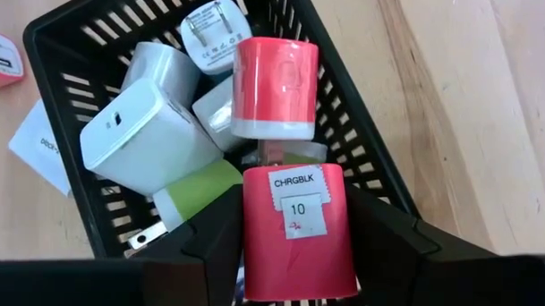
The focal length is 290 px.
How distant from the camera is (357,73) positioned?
156mm

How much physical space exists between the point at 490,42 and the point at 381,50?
0.180 feet

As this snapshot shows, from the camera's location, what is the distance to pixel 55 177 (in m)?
0.148

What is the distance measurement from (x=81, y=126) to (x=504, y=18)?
21.1 cm

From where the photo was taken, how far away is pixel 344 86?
0.102 m

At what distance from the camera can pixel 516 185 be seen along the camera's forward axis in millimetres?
142

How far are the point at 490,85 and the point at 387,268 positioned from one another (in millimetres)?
130

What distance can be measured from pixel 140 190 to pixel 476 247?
11.1cm

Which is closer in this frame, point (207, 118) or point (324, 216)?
point (324, 216)

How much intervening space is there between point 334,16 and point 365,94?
0.047 meters

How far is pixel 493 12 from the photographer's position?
5.93 inches

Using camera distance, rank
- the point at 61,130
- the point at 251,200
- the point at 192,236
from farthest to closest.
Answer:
the point at 61,130
the point at 251,200
the point at 192,236

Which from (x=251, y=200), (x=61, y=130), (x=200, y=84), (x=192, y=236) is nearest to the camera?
(x=192, y=236)

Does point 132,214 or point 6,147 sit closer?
point 132,214

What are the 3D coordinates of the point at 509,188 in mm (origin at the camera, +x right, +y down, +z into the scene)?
(116, 17, 142)

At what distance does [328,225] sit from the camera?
3.38 inches

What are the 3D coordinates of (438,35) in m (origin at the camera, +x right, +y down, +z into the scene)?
(0.088, -0.062, 0.153)

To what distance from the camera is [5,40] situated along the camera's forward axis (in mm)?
174

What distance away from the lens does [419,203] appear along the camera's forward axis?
0.480ft

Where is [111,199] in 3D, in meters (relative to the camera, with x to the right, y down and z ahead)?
(-0.065, 0.019, 0.116)

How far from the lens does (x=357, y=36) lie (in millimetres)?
158

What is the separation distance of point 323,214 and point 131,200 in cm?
8.6

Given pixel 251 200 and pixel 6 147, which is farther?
pixel 6 147
